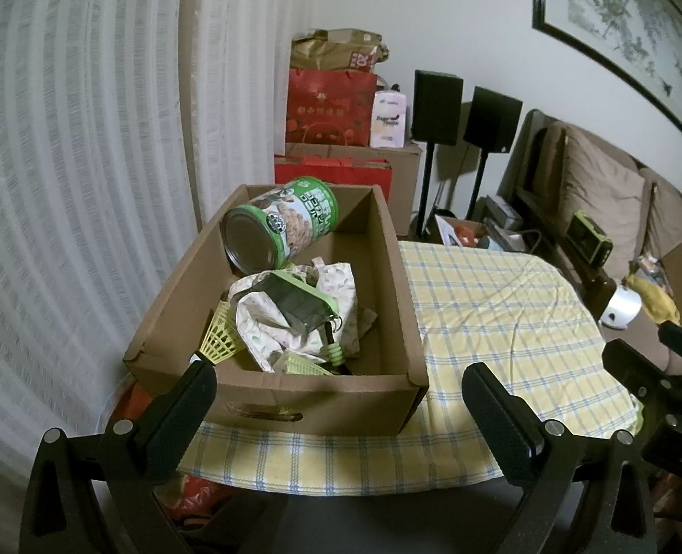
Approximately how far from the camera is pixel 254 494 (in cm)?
19.6

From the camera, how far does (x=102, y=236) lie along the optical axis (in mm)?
297

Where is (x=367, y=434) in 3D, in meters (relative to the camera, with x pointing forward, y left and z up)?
(0.235, -0.024, -0.140)

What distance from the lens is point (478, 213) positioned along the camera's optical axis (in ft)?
3.908

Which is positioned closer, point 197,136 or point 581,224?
point 197,136

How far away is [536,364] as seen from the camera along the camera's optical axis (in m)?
0.304

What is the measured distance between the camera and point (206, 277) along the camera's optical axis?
12.88 inches

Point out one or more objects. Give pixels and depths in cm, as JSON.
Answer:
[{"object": "open box", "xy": [293, 404], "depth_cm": 19.4}, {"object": "yellow shuttlecock", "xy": [219, 340], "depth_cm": 28.2}, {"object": "crumpled floral cloth", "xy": [264, 316], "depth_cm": 27.3}, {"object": "green can", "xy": [283, 222], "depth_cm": 34.2}]

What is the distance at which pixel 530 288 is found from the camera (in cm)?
43.0

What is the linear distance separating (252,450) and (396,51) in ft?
3.847

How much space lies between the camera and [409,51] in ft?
2.687

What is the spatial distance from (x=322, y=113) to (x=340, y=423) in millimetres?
702

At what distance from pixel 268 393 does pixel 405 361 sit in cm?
9.9

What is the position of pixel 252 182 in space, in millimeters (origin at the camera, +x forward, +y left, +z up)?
(533, 170, 182)

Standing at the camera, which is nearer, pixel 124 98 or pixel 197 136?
pixel 124 98

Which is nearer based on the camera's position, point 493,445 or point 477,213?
point 493,445

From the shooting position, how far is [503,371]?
0.297 meters

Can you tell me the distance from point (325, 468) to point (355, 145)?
726mm
